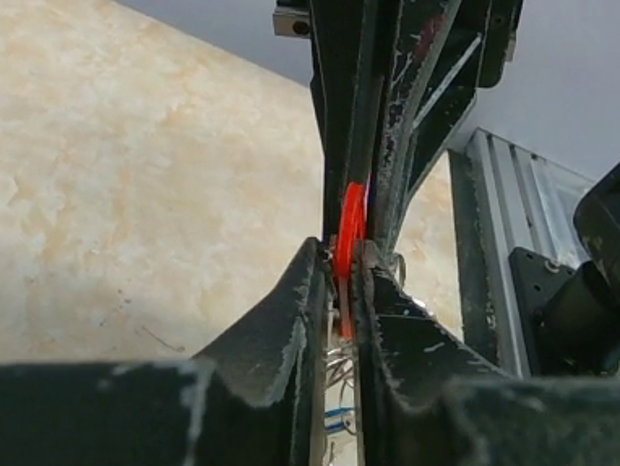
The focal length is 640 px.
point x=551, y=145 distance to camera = 0.717 metres
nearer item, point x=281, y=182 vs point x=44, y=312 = Point x=44, y=312
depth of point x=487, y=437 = 0.033 metres
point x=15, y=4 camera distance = 0.532 metres
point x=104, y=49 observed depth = 0.537 metres
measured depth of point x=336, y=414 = 0.355 metres
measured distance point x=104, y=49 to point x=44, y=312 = 0.286 metres
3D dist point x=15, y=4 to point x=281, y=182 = 0.279 metres
